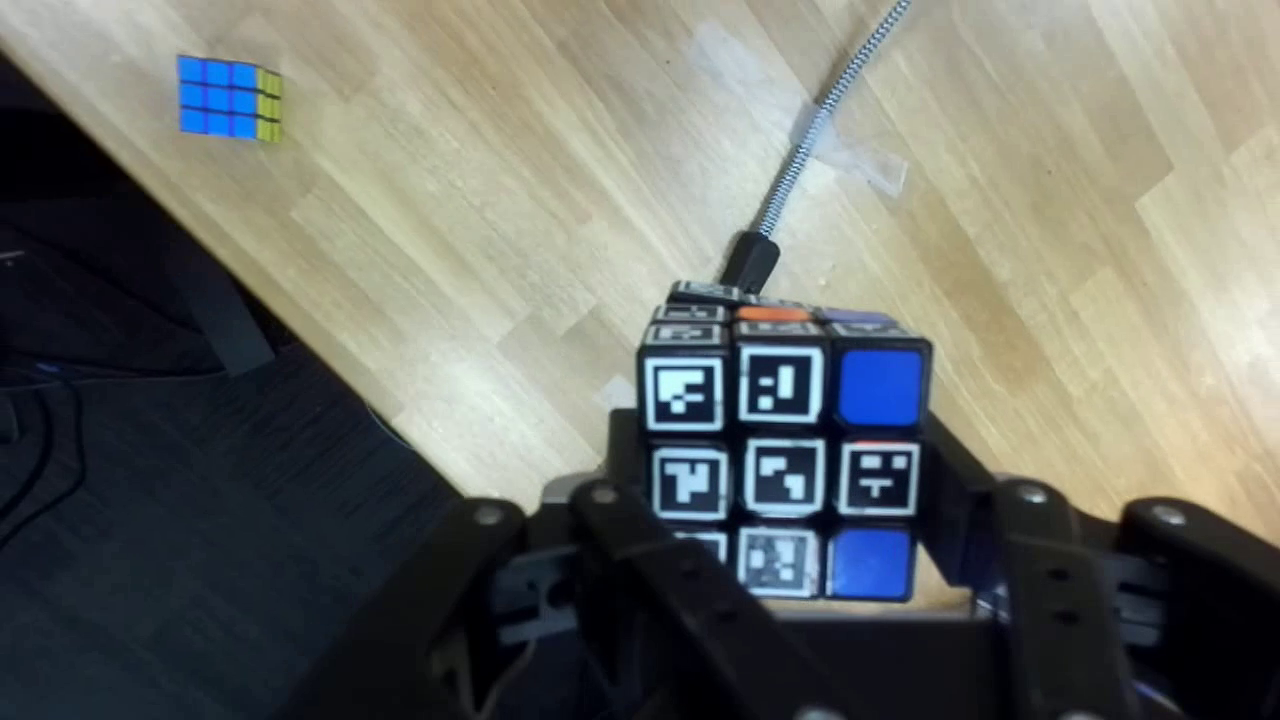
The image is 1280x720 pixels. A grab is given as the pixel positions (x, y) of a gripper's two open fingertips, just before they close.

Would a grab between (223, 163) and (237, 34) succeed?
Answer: Yes

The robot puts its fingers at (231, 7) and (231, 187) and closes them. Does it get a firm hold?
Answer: Yes

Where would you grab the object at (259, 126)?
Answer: [[171, 92], [304, 108]]

